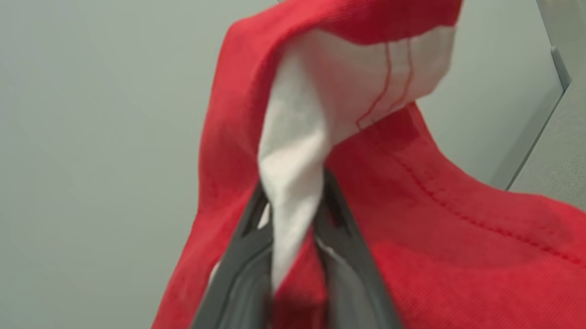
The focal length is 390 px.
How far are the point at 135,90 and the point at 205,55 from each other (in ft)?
0.35

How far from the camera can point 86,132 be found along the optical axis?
44.0cm

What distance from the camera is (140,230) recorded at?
1.588ft

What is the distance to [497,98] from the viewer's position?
1013 mm

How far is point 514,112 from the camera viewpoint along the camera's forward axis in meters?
1.07

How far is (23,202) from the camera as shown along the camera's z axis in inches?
15.91

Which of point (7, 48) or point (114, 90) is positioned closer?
point (7, 48)

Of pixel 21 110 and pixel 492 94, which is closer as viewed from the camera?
pixel 21 110

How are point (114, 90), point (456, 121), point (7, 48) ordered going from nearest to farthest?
1. point (7, 48)
2. point (114, 90)
3. point (456, 121)

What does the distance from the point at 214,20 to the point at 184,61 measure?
7.7cm

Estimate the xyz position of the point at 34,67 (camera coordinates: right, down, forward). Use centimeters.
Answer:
(-27.8, -10.6, 40.5)

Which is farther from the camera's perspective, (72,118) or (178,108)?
(178,108)

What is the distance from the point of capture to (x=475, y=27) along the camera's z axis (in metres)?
0.94

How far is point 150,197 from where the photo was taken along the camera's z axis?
1.608 ft

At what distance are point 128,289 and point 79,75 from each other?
26.4cm

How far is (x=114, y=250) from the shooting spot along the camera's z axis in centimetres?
46.4

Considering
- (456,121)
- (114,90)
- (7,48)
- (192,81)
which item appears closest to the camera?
(7,48)

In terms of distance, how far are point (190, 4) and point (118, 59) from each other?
0.412ft

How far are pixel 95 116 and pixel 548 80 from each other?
51.14 inches

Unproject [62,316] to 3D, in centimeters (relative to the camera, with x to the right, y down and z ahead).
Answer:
(-26.0, 17.2, 43.0)

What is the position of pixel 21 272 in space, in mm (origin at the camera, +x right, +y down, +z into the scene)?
(-290, 116, 404)

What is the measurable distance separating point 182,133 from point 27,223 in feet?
0.67

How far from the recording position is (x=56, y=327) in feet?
1.40
